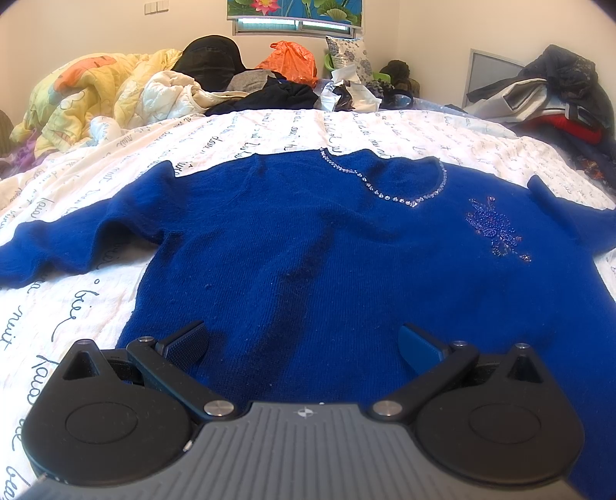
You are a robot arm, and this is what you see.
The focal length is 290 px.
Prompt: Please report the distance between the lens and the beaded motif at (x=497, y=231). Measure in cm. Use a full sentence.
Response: The beaded motif at (x=497, y=231) has a depth from the camera of 22.7 cm.

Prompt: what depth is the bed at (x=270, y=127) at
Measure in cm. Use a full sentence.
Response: The bed at (x=270, y=127) lies at roughly 48.5 cm from the camera.

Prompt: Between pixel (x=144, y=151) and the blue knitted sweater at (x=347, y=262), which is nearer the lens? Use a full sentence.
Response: In the depth comparison of the blue knitted sweater at (x=347, y=262) and pixel (x=144, y=151), the closer one is the blue knitted sweater at (x=347, y=262).

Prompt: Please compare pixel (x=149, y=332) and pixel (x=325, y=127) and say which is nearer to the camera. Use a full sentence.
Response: In this photo, of pixel (x=149, y=332) and pixel (x=325, y=127), the one closer to the camera is pixel (x=149, y=332).

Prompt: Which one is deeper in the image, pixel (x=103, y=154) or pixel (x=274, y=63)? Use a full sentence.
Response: Between pixel (x=274, y=63) and pixel (x=103, y=154), the one lying at greater depth is pixel (x=274, y=63).

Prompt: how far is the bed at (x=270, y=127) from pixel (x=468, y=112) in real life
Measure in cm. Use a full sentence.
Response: The vector from pixel (x=468, y=112) to the bed at (x=270, y=127) has a length of 185.4 cm.

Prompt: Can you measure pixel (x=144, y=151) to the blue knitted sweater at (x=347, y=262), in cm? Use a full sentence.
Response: The distance separating pixel (x=144, y=151) and the blue knitted sweater at (x=347, y=262) is roughly 40.1 cm.

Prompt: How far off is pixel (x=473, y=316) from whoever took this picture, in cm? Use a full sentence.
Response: Seen from the camera, pixel (x=473, y=316) lies at a depth of 15.2 cm.

